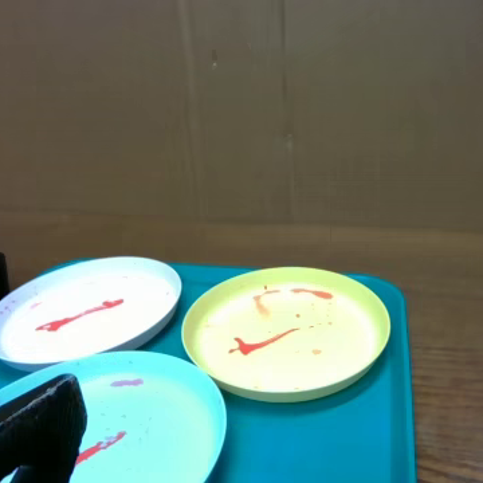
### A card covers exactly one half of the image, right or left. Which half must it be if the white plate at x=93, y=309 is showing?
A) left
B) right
B

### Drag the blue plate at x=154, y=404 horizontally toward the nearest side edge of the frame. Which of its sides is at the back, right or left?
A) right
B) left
A

